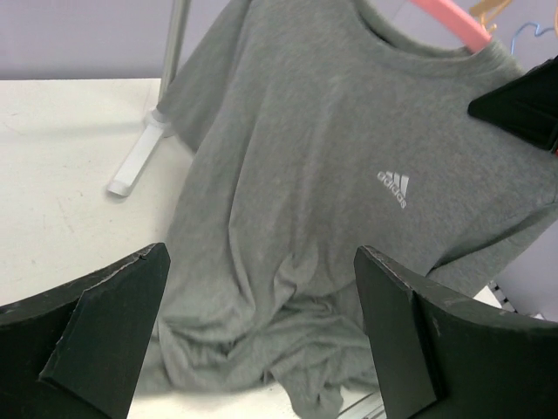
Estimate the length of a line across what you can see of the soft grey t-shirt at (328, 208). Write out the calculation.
Physical size ≈ 41.3 cm
Edge pixels: (180, 198), (549, 224)
Apparent size = √((549 − 180)² + (224 − 198)²) = 370 px
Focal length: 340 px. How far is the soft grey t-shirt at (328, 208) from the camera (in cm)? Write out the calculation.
Distance = focal length × physical size / apparent size = 340 × 41.3 / 370 = 38.0 cm
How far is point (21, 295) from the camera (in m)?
0.433
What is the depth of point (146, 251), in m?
0.131
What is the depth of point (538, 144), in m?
0.267
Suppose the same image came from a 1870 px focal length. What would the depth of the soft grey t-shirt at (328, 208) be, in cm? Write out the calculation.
Distance = focal length × physical size / apparent size = 1870 × 41.3 / 370 = 208.7 cm
